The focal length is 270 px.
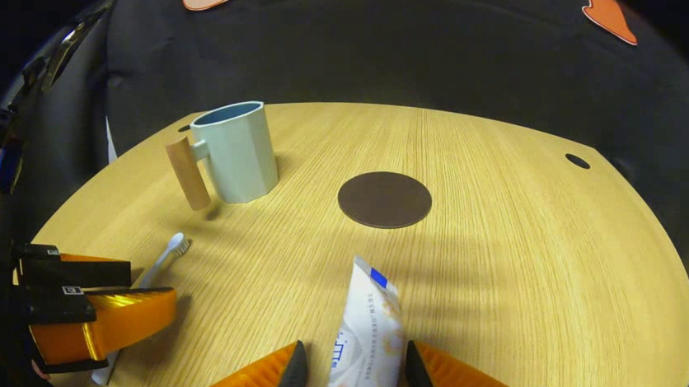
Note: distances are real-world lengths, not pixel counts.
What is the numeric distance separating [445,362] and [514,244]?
0.15 m

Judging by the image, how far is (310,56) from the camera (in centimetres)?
51.2

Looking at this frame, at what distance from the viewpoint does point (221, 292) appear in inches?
7.14

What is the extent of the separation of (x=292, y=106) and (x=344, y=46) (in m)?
0.19

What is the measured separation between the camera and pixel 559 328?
0.416ft

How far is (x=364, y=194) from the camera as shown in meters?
0.27

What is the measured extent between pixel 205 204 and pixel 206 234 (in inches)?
1.27

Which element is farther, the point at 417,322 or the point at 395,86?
the point at 395,86

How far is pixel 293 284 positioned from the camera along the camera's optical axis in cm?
18.4

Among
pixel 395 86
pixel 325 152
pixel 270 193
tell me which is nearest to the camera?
pixel 270 193

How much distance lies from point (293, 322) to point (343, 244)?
0.263 feet

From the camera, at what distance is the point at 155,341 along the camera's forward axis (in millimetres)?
143

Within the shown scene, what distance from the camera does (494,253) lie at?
19.4 centimetres

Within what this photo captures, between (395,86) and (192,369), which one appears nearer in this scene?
(192,369)

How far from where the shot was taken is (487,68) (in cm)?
41.3

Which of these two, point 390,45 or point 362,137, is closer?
point 362,137

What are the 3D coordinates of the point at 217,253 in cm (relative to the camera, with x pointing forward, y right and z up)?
(21.8, -11.1, -5.3)

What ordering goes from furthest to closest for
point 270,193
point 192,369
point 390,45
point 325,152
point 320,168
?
point 390,45
point 325,152
point 320,168
point 270,193
point 192,369

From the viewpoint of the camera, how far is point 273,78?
57.6 cm

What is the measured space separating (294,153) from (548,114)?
0.49 m

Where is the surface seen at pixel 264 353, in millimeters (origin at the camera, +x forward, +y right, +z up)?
(138, -52, -107)

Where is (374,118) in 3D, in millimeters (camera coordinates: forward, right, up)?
(466, 48, 150)

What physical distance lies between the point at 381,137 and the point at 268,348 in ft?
1.10
